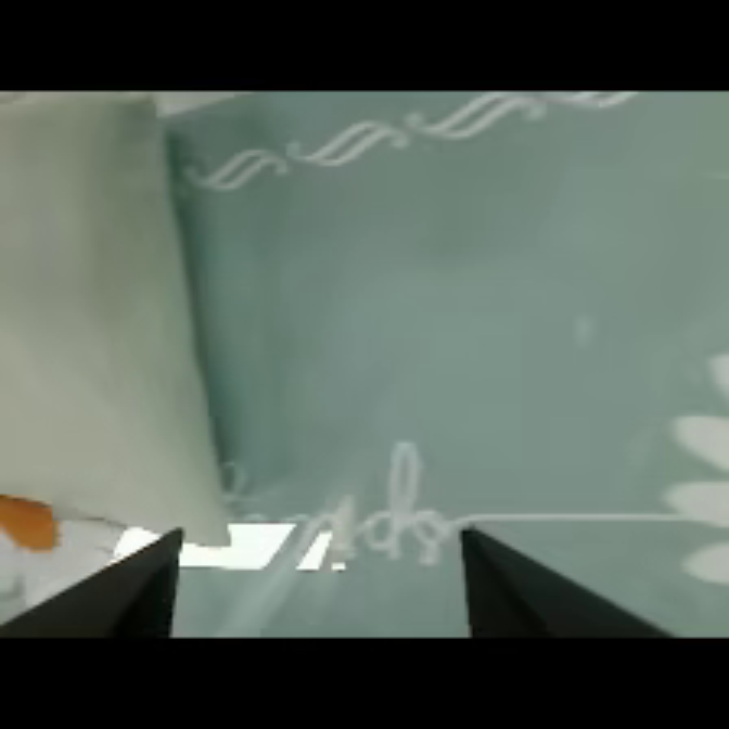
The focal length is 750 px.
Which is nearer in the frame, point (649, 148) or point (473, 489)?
point (649, 148)

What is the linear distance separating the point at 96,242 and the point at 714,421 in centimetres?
18.4

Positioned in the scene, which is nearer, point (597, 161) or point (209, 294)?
point (597, 161)

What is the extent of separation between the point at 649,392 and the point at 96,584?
0.476ft

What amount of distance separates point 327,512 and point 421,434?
4.8cm

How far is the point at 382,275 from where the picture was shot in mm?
212

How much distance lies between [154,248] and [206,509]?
0.097 meters

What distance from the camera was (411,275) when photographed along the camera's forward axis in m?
0.209

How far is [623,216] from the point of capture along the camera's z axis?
7.25 inches

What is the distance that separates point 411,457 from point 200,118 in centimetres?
11.8

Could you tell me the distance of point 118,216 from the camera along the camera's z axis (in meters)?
0.228

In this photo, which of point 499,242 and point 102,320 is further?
point 102,320

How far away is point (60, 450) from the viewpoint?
0.282 metres

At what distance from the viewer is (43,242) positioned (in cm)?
23.7

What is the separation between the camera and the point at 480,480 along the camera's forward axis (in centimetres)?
22.6

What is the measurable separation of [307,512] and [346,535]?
0.051 feet

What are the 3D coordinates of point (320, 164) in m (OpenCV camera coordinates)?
(0.001, -0.067, 0.206)

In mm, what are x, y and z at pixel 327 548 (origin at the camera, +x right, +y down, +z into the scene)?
(4, 50, 262)

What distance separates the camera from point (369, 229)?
0.684 feet

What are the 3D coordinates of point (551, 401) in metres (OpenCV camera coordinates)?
(0.065, -0.001, 0.208)

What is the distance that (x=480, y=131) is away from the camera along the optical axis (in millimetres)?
189
